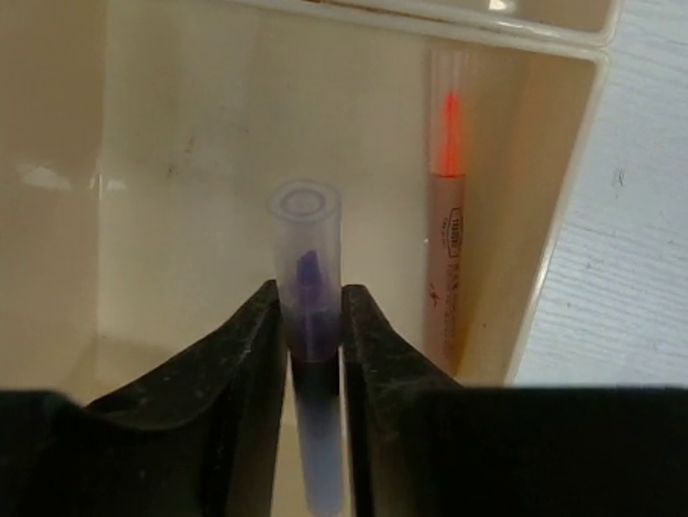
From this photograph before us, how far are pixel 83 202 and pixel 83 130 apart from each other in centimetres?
2.7

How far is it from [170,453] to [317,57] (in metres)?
0.17

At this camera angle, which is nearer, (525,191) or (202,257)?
(525,191)

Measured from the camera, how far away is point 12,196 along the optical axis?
0.17 m

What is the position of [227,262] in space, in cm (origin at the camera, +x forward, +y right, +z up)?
(22.6, -4.4, -0.1)

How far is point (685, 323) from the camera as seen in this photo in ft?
0.70

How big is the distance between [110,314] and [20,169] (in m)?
0.08

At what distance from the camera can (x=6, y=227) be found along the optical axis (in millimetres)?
174

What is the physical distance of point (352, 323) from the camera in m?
0.11

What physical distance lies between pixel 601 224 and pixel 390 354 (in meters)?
0.14

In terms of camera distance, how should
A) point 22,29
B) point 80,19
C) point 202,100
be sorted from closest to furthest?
point 22,29 < point 80,19 < point 202,100

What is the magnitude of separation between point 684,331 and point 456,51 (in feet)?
0.42

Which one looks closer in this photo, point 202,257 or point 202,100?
point 202,100

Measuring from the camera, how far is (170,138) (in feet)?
0.69

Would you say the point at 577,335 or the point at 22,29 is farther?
the point at 577,335

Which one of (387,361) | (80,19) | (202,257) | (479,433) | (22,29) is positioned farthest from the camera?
(202,257)

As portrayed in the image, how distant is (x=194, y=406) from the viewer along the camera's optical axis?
0.07 m

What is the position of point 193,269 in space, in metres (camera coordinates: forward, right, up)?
(0.229, -0.057, -0.004)

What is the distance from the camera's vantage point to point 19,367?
0.648ft

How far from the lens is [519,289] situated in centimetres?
15.6

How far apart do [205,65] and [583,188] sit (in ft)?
0.44

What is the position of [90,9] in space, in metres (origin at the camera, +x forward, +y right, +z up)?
(0.189, -0.082, 0.081)

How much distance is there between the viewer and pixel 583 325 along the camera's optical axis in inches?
8.60
